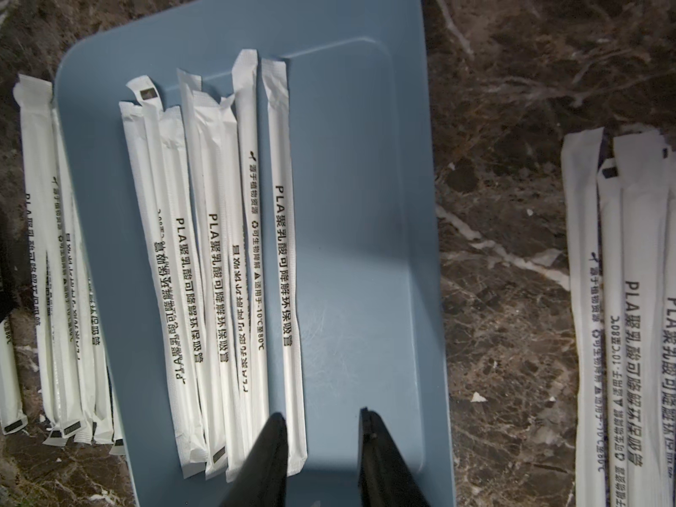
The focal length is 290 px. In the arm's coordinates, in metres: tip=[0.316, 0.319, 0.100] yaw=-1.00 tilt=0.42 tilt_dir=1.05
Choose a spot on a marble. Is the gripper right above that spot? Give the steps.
Marble: pixel (539, 69)
Spot straight below the gripper: (348, 336)
Error right in the picture ≈ 0.094 m
Error up in the picture ≈ 0.136 m
Picture right, in the arm's axes = (cos(yaw), sin(yaw)) = (cos(-1.00), sin(-1.00)) = (0.540, -0.841)
Picture up, in the arm's axes = (-sin(yaw), cos(yaw)) = (0.841, 0.540)
Move = error right · picture right + error up · picture up = 0.094 · (0.540, -0.841) + 0.136 · (0.841, 0.540) = (0.165, -0.006) m
Target = tip + move = (0.316, 0.319) + (0.165, -0.006) = (0.481, 0.313) m
Length of the move = √(0.165² + (-0.006)²) = 0.165 m
Lined up (within 0.02 m)? 0.165 ≥ 0.02, so no
